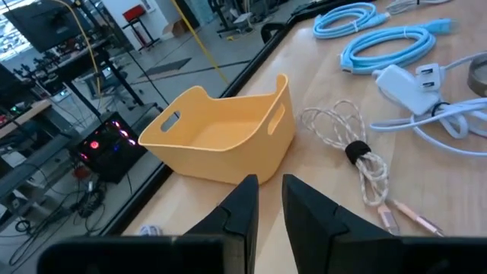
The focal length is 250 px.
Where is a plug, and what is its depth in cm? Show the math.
Position in the image: (396, 82)
Edges: (381, 72), (431, 107)
Size in the image = √((431 − 381)² + (107 − 72)²) = 61 px
Real size ≈ 6.1 cm
Distance = focal length × real size ÷ size in the image = 250 × 6.1 ÷ 61 = 25.0 cm
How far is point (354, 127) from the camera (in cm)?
30.7
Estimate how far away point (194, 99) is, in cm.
42.8
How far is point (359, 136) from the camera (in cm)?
29.2
